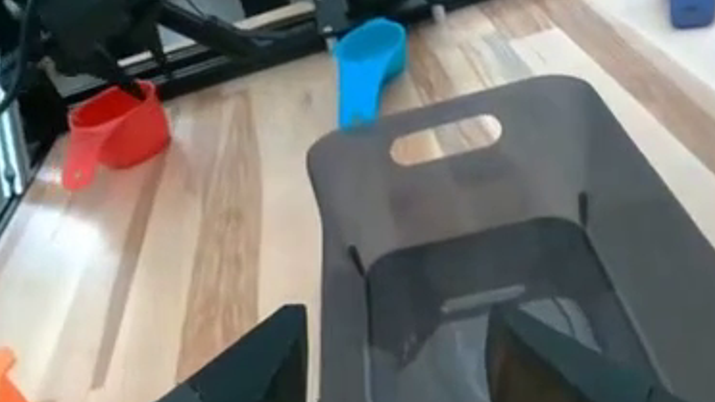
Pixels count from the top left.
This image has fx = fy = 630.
1. The dark grey basket at (525, 262) is how far from the camera? Round it.
Approx. 33 centimetres
2. Determine whether point (97, 43) or point (368, 166) is closer to the camera.
Point (368, 166)
3. Is the distance from the camera to point (421, 316) greater than the distance to point (277, 197)? (yes/no)
No
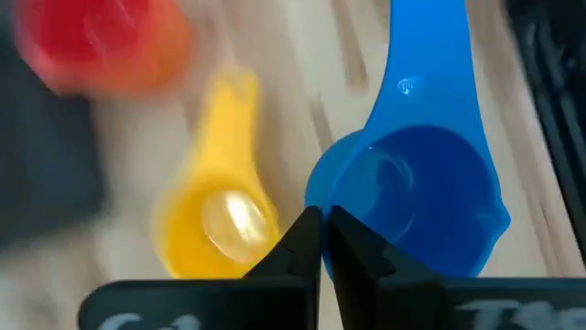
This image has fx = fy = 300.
4. Point (379, 225) is how far from the camera? Round it.
Approx. 13 centimetres
5. Determine whether point (163, 238) or point (342, 277) is closer to the camera.
Point (342, 277)
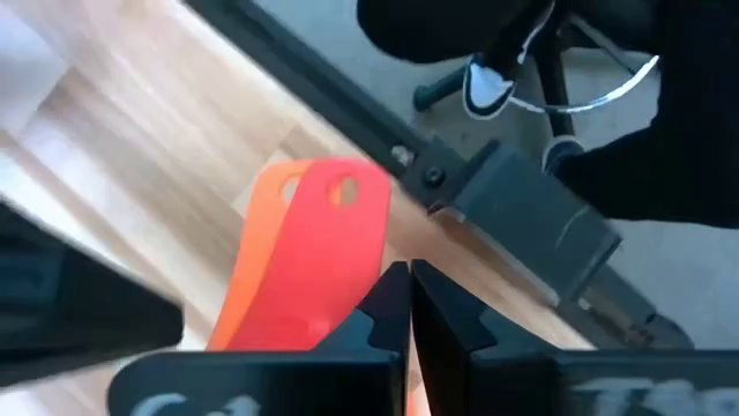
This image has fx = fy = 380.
6. The black frame rail at (520, 220) is how far from the camera? Round it.
Approx. 10 centimetres
7. Determine whether point (124, 62) or the red handle at (352, 260) is closer to the camera.
The red handle at (352, 260)
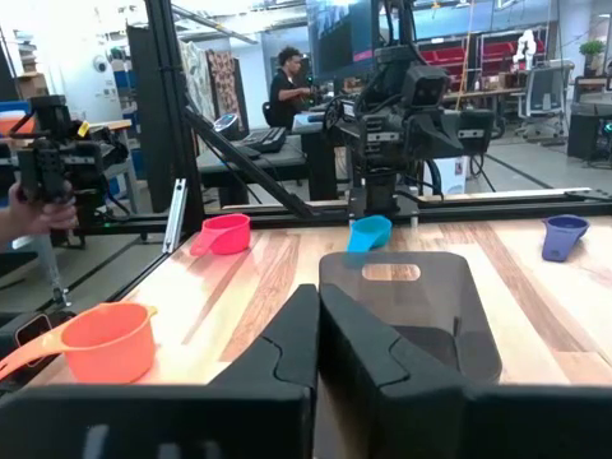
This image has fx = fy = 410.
8. Point (545, 157) is how far from the camera? Round it.
Approx. 472 centimetres
9. Determine whether point (260, 208) or point (550, 100) is closer to the camera.
Point (260, 208)
